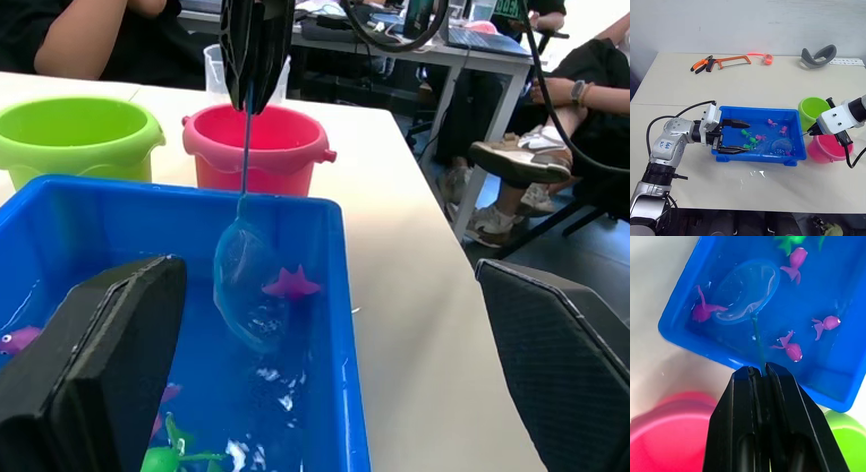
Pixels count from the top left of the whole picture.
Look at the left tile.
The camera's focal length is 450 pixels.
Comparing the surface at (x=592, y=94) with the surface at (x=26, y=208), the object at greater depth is the surface at (x=592, y=94).
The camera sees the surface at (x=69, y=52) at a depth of 79.7 cm.
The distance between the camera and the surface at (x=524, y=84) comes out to 130.2 cm.
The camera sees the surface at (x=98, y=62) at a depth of 83.7 cm.
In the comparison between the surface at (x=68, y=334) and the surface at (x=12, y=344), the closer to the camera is the surface at (x=68, y=334).
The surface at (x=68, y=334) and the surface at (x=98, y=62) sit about 92.5 cm from each other.
